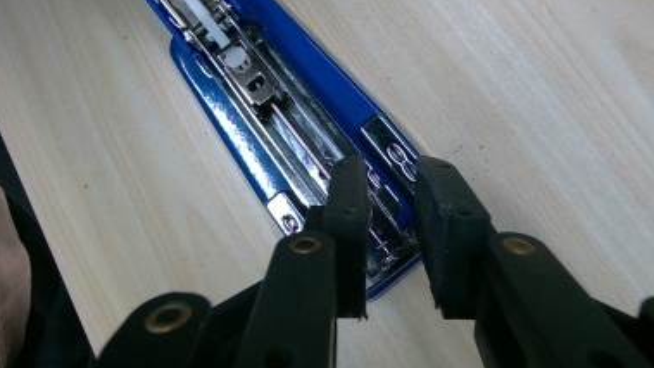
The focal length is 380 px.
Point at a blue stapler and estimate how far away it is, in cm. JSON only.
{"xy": [294, 116], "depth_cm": 12.9}
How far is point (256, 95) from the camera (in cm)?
12.6
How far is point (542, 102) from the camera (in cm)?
14.0
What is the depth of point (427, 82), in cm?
14.8
